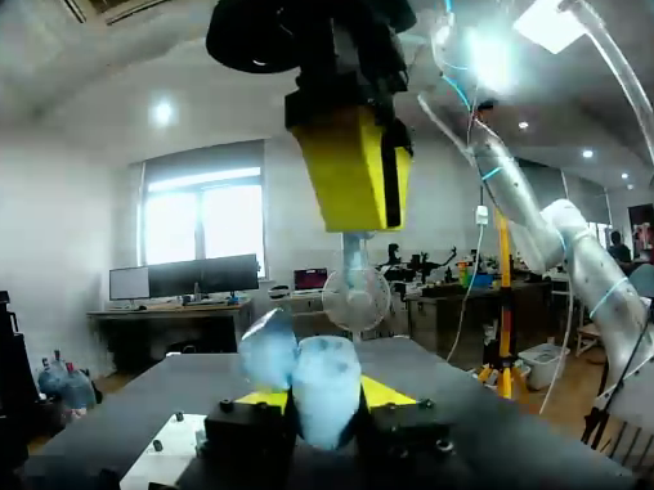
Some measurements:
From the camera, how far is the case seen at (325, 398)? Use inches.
3.4
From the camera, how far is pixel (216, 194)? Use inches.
112.8
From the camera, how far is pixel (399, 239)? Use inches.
111.4
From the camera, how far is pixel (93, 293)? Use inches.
77.7
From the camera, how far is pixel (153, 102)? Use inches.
73.5
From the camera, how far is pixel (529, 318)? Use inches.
62.8
